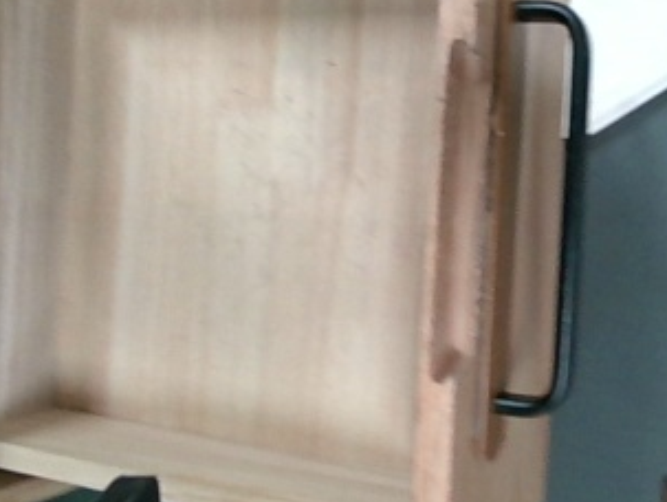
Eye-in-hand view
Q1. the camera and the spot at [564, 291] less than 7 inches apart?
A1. No.

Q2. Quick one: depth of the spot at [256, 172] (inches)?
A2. 18.5 inches.

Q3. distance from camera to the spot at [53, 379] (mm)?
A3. 534 millimeters.

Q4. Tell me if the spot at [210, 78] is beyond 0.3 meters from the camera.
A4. Yes.

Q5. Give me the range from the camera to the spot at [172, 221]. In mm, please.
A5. 496 millimeters.

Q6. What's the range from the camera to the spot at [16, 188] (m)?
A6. 0.501 meters.

